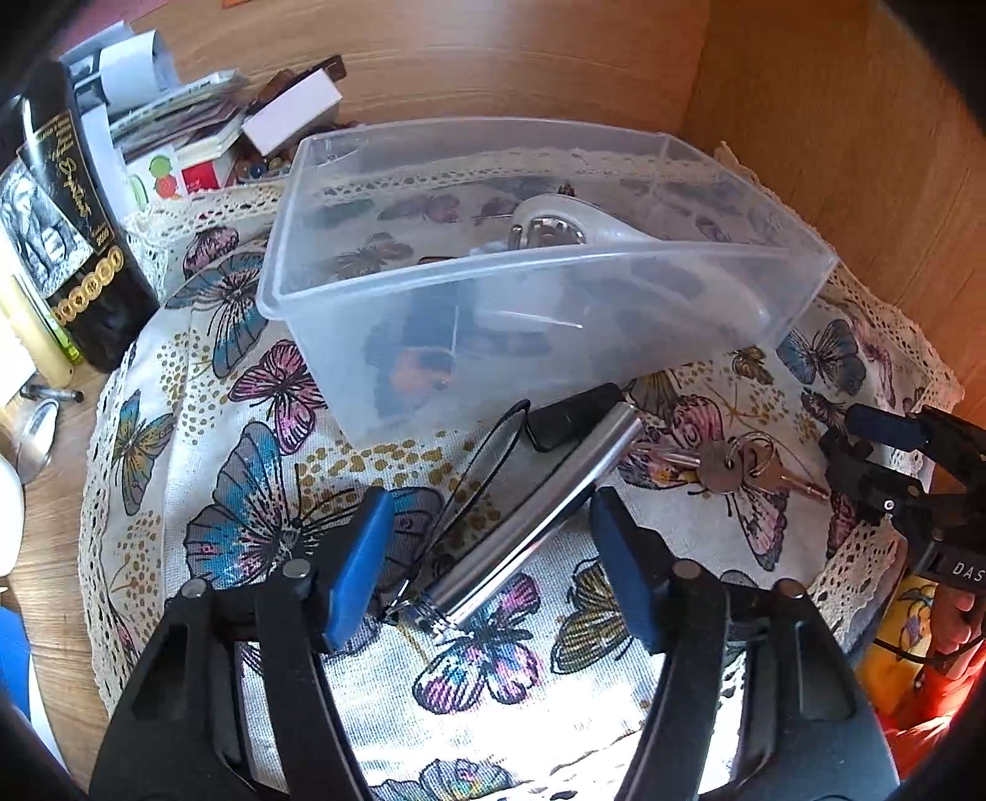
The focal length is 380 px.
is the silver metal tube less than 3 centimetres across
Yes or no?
Yes.
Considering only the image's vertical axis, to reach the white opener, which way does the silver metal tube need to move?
Up.
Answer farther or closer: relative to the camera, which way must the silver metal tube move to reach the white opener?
Farther.
